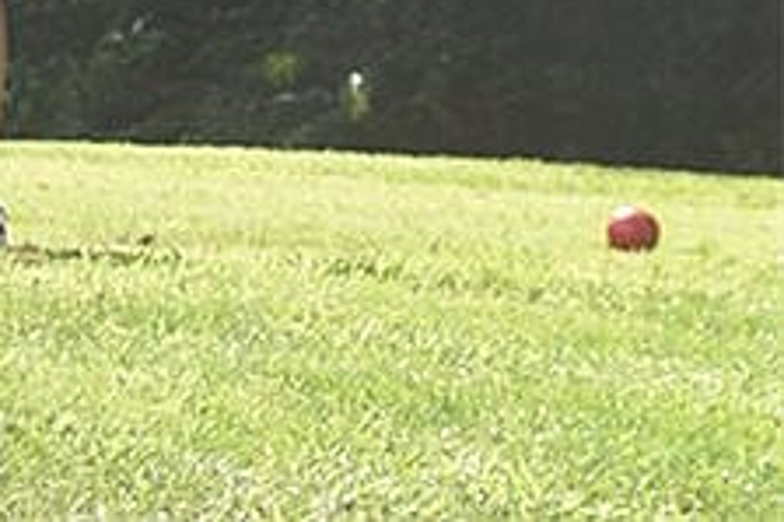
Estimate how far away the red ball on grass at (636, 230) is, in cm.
1190.9
